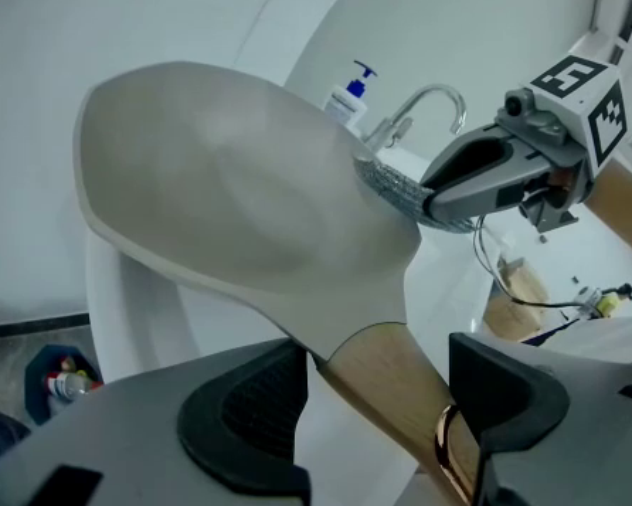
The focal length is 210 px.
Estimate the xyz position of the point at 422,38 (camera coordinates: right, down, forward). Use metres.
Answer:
(0.276, -0.642, 0.401)

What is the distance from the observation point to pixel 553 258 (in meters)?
2.132

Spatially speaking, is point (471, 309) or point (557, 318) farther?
point (557, 318)

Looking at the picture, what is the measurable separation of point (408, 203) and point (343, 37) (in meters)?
0.535

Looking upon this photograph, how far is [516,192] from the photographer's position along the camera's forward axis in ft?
0.346

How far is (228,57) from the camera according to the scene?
0.260m

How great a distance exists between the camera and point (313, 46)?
1.222 feet

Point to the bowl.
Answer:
[228, 184]

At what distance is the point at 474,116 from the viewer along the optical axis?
2.560 feet

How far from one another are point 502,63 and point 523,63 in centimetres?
23.0

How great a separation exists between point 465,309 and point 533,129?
0.418 metres

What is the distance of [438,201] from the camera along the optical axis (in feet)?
0.447

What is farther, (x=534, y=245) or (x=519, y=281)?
(x=534, y=245)

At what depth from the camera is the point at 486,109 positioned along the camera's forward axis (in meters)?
0.759

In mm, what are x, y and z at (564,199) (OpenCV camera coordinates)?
(187, -39, 90)

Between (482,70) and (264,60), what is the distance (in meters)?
0.931

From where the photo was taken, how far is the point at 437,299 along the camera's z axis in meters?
0.381

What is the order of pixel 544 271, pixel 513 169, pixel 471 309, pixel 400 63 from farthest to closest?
pixel 544 271 → pixel 400 63 → pixel 471 309 → pixel 513 169
